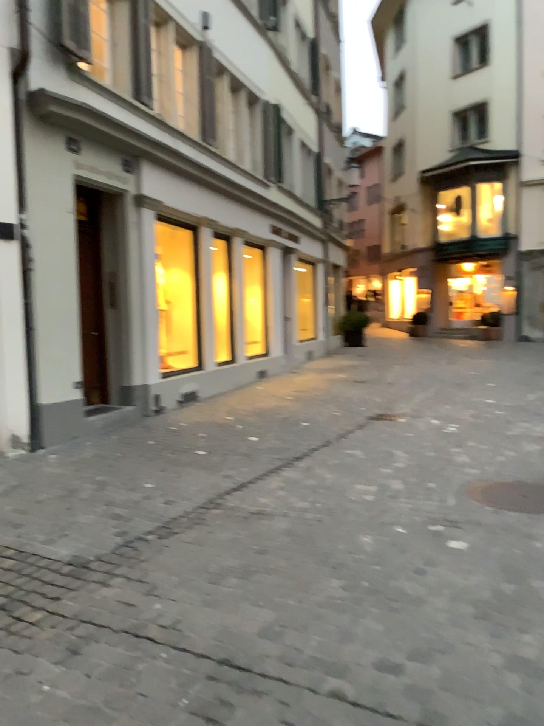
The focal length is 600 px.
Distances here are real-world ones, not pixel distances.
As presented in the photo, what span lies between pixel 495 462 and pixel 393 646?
9.03 feet

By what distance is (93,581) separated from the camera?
2.95m

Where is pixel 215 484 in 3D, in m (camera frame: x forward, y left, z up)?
(4.53, 0.42, -0.98)

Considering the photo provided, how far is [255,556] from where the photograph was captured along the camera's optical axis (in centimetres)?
316

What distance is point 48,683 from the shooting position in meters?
2.12

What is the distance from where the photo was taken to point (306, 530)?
349cm

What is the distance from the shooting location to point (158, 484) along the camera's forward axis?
15.0 ft

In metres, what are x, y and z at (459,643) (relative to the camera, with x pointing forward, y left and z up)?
(2.28, -0.72, -1.10)

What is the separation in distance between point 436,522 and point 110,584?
1.87 metres

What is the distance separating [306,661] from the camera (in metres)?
2.21

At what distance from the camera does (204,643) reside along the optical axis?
234 cm

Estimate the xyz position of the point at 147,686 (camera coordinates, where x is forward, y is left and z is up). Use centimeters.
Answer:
(208, 43, -115)

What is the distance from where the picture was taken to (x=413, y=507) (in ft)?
12.4

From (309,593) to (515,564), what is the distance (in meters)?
1.07

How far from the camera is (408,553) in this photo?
3.11m
